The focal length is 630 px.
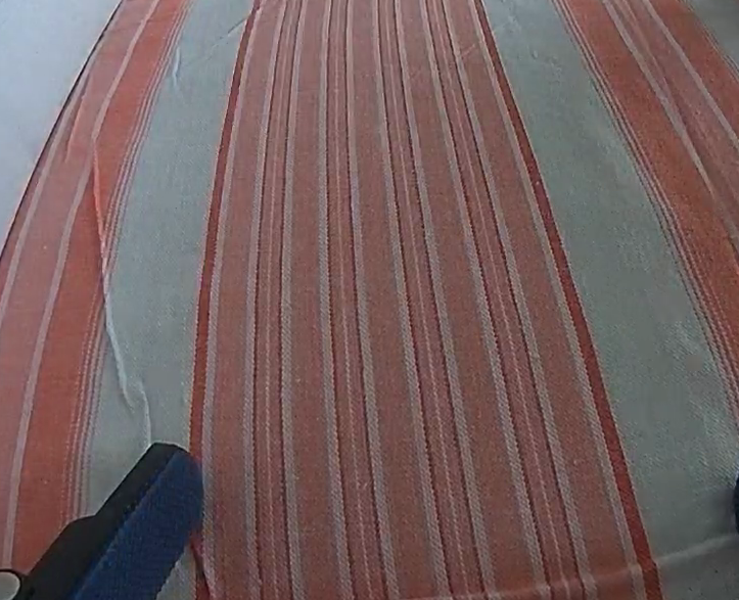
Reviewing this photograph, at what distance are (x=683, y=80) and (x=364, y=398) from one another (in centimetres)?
13.5

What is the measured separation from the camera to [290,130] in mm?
167

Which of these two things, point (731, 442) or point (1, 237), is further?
point (1, 237)

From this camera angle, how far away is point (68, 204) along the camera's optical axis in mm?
162

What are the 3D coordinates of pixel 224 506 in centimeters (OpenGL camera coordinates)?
(-2.8, -3.8, -11.2)

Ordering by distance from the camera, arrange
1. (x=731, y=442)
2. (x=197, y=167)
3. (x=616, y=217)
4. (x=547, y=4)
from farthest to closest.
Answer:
(x=547, y=4) → (x=197, y=167) → (x=616, y=217) → (x=731, y=442)

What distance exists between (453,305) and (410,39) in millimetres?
100

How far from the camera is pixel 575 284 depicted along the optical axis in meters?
0.13

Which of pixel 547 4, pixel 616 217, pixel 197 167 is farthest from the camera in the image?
pixel 547 4

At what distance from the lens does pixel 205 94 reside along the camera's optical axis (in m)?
0.18

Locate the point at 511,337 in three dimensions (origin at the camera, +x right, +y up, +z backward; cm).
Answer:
(2.8, -0.8, -12.4)

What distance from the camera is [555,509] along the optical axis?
10.4 cm

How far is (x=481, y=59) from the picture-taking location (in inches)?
6.95

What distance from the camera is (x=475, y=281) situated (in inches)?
5.22

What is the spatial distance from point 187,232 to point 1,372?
5.9cm

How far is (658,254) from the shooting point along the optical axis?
13.1cm

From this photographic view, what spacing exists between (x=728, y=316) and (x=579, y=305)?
0.112 feet

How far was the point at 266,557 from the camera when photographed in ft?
0.35

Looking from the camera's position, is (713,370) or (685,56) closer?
(713,370)

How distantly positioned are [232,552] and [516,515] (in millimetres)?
52

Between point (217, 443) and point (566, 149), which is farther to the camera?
point (566, 149)

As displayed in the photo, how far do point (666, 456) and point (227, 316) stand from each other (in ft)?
0.31

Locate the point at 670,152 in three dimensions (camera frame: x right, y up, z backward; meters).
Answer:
(0.078, 0.039, -0.148)
